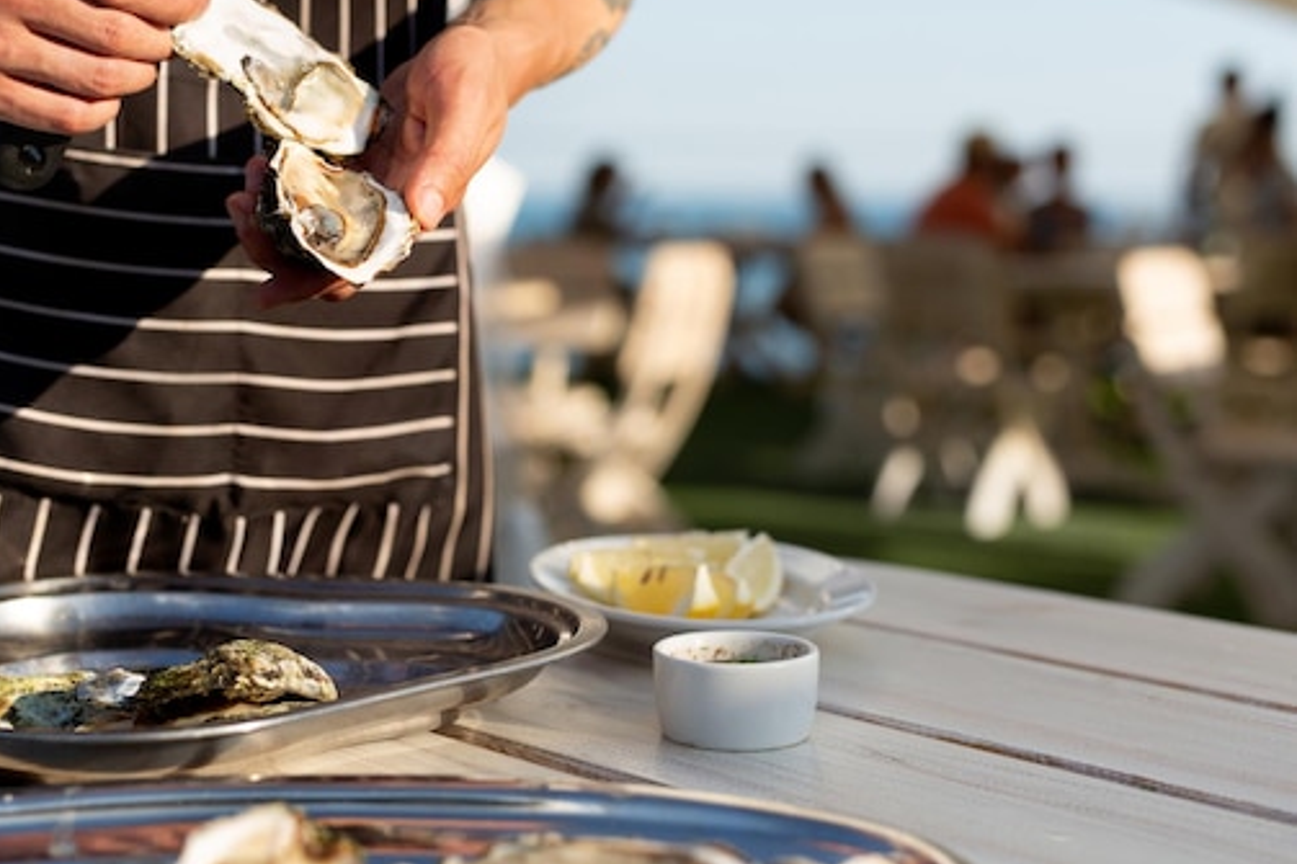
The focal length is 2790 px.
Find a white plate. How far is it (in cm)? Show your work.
Pixel: (790, 612)
Opposite edges: (535, 581), (875, 597)
Span in the image = √((875 − 535)² + (597 − 581)²) = 340 px
True span ≈ 16.7 cm
Distance = focal length × true span / span in the image = 2790 × 16.7 / 340 = 137.0 cm
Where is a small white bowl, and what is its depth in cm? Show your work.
Pixel: (736, 689)
Opposite edges: (653, 687), (818, 692)
Span in the image = √((818 − 653)² + (692 − 687)²) = 165 px
True span ≈ 6.9 cm
Distance = focal length × true span / span in the image = 2790 × 6.9 / 165 = 116.7 cm
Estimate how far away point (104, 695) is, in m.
1.121
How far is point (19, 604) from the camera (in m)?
1.261
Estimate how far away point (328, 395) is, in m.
1.430
